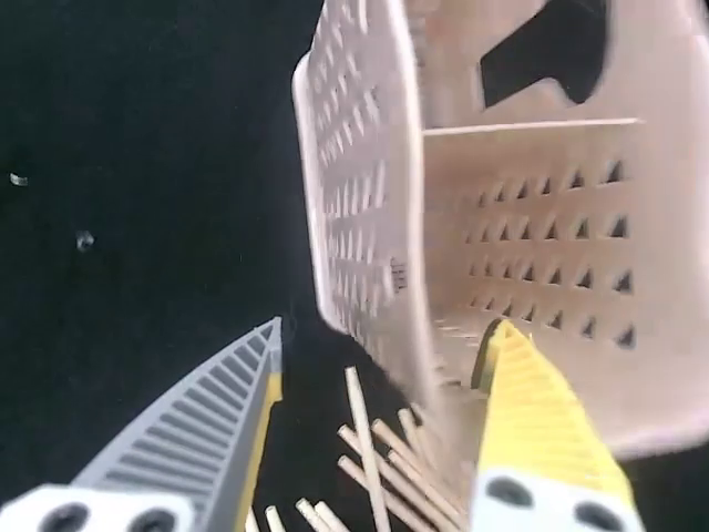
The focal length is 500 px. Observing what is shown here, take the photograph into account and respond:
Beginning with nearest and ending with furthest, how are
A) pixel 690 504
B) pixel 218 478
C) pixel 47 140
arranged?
pixel 218 478
pixel 47 140
pixel 690 504

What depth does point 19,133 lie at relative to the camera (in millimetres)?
216

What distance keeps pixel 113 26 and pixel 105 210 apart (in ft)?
0.27

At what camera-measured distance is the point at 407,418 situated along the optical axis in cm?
25.9

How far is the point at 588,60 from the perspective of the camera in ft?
0.92

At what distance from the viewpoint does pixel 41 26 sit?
0.712ft

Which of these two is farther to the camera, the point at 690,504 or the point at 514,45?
the point at 690,504

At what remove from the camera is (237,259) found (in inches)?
9.37

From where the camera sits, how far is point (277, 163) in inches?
9.50

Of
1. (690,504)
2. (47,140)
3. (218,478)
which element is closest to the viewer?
(218,478)

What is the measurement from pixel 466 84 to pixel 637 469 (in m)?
0.24

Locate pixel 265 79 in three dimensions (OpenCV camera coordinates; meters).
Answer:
(-0.036, -0.085, 0.239)

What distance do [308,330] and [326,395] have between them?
0.03 m

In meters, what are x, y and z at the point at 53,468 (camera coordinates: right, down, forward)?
(-0.127, 0.092, 0.222)

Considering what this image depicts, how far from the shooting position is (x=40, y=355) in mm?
220

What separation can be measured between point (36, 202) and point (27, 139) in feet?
0.09

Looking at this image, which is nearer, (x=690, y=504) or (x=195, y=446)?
(x=195, y=446)

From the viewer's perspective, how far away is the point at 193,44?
0.23 metres

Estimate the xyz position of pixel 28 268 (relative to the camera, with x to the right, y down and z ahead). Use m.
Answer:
(-0.135, 0.004, 0.218)

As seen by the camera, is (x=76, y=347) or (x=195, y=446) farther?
(x=76, y=347)

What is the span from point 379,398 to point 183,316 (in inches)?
4.12

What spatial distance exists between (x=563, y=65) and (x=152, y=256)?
237 millimetres

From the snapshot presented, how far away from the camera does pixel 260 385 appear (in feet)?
0.36
